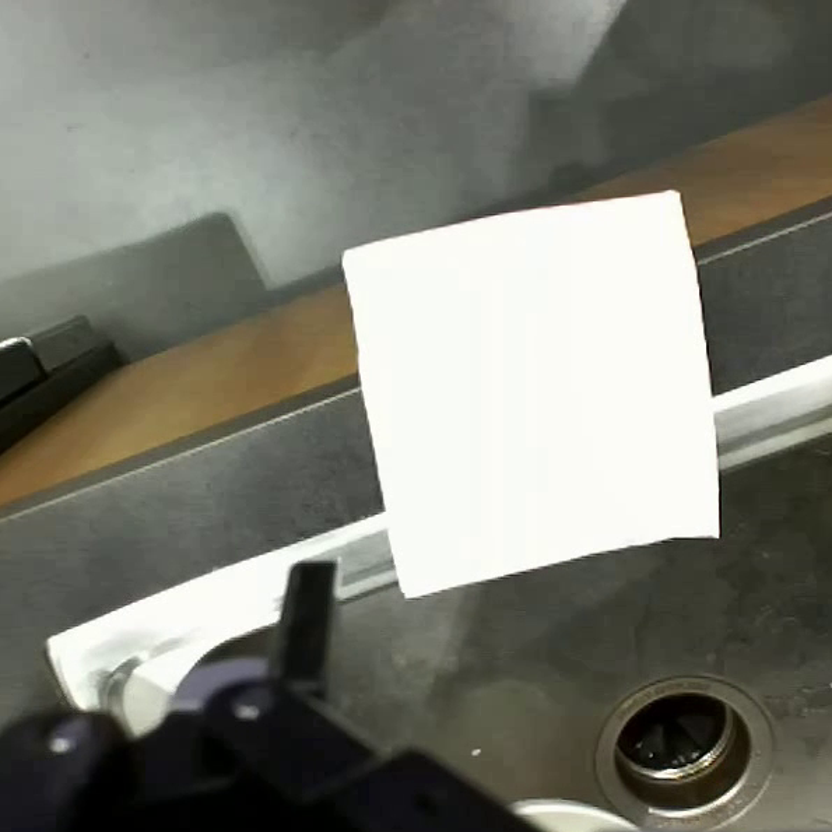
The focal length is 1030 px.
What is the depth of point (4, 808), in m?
0.096
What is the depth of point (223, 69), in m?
1.150
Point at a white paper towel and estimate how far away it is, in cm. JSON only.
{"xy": [526, 309], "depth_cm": 42.5}
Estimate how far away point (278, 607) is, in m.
0.467
